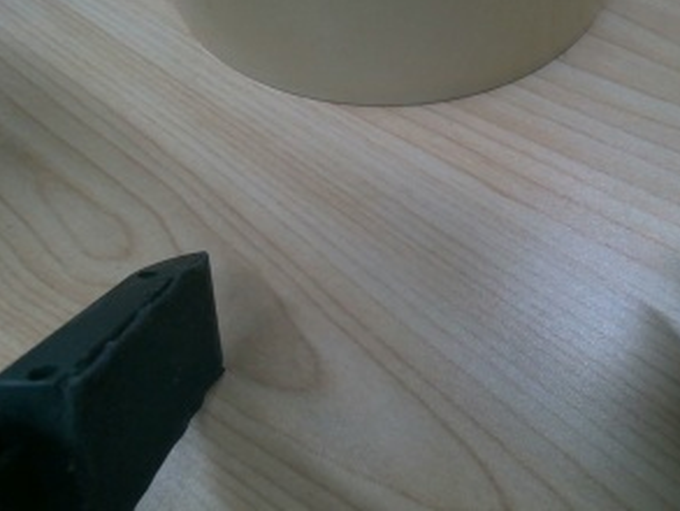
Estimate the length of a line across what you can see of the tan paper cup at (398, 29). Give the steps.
Actual size ≈ 10.1 cm
Opposite edges: (191, 29), (583, 29)
Size in the image = 583 − 191 = 392 px
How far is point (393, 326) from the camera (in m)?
0.100
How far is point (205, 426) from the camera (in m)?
0.091
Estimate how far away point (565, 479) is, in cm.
8.7
